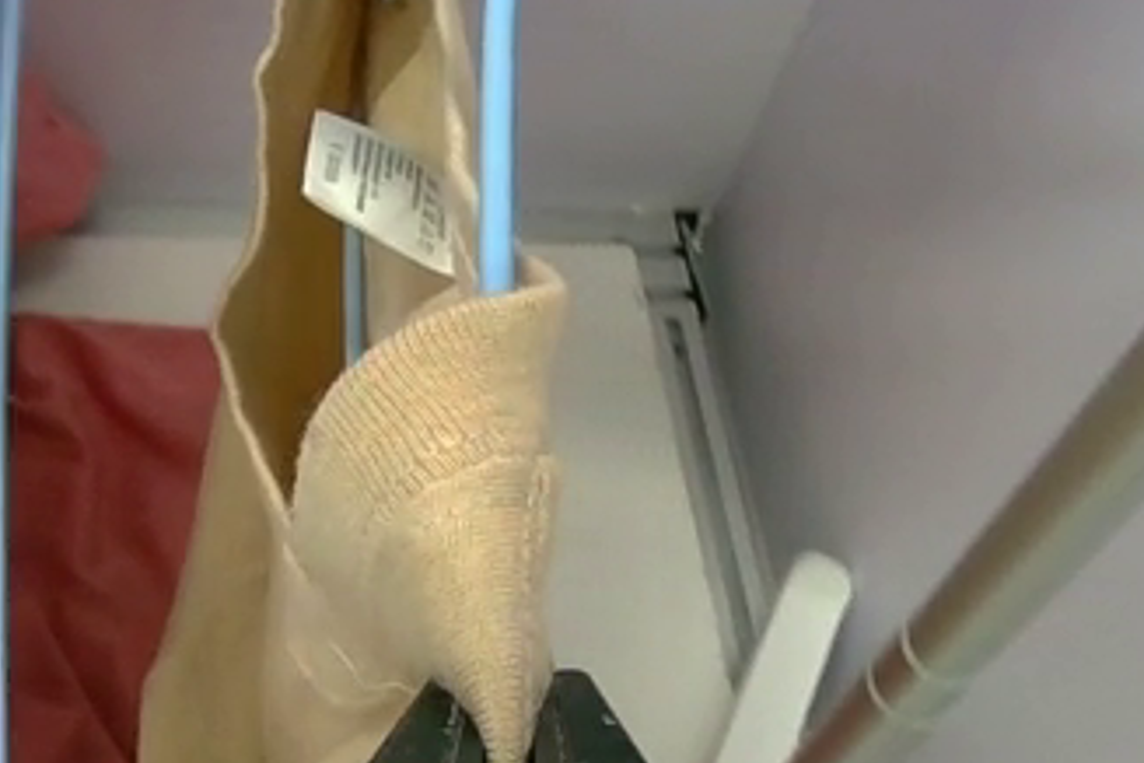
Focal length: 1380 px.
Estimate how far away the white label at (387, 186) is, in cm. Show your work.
Actual size ≈ 1.3 cm
Edges: (361, 233), (408, 150)
Size in pixels = √((408 - 361)² + (233 - 150)²) = 95 px
Depth = focal length × actual size / size in pixels = 1380 × 1.3 / 95 = 18.9 cm
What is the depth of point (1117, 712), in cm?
44.8
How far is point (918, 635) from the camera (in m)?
0.322
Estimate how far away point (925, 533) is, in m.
0.561
